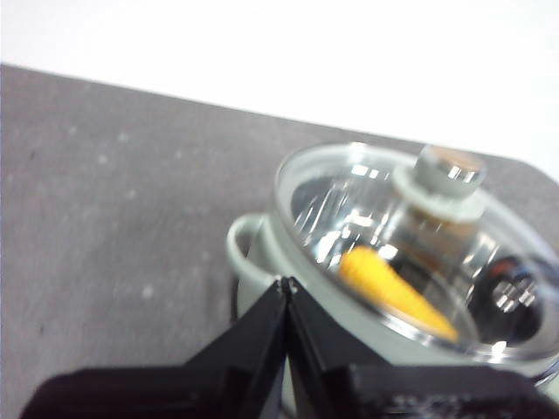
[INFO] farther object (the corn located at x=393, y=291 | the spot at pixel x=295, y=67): the spot at pixel x=295, y=67
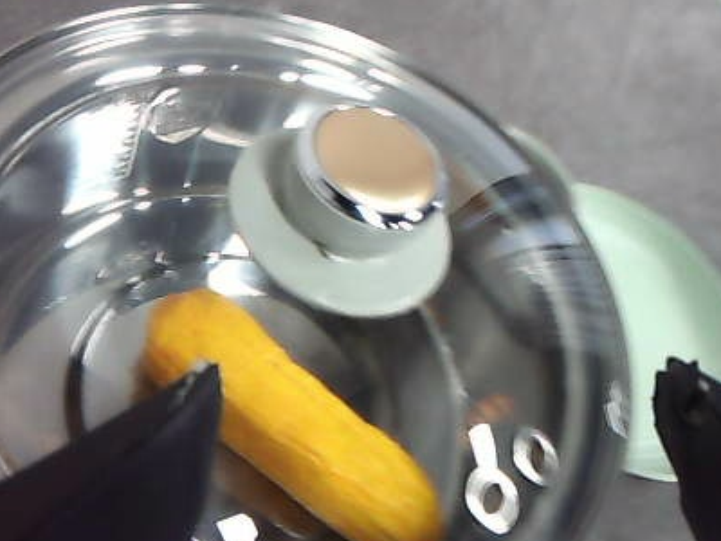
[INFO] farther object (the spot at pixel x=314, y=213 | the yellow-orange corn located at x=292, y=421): the yellow-orange corn located at x=292, y=421
